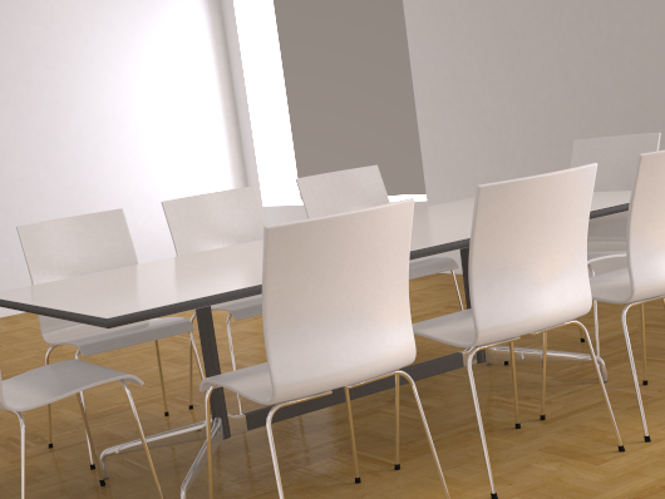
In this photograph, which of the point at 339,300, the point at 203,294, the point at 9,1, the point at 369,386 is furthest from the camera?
the point at 9,1

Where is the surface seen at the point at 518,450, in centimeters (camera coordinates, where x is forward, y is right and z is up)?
(372, 62, -67)

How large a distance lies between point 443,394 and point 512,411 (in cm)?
45

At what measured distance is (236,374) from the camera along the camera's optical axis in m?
3.22

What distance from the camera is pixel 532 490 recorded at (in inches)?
131

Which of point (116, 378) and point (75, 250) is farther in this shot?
point (75, 250)

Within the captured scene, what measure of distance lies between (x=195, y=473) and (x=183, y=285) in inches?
24.1

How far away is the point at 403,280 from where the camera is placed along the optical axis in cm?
310

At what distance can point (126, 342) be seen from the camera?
166 inches

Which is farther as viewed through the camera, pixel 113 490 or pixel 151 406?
pixel 151 406

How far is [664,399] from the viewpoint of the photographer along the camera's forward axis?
4108 millimetres

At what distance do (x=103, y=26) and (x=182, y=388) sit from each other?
4.85 meters

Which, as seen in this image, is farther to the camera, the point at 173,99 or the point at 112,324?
the point at 173,99

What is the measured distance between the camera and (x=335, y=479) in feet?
12.0

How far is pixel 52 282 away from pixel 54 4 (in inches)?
218

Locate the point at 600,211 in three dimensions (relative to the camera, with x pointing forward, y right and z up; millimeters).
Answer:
(4033, 950, 133)

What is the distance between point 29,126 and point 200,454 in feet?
19.5

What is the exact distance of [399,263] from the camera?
3.07m

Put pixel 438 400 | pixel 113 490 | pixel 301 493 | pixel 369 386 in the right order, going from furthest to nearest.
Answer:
pixel 438 400 > pixel 369 386 > pixel 113 490 > pixel 301 493

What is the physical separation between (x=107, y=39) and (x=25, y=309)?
6.14 metres

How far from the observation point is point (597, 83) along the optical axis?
6530 mm

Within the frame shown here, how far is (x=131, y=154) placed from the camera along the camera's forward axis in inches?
372

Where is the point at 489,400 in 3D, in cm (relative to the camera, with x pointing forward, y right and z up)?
(440, 62, -60)
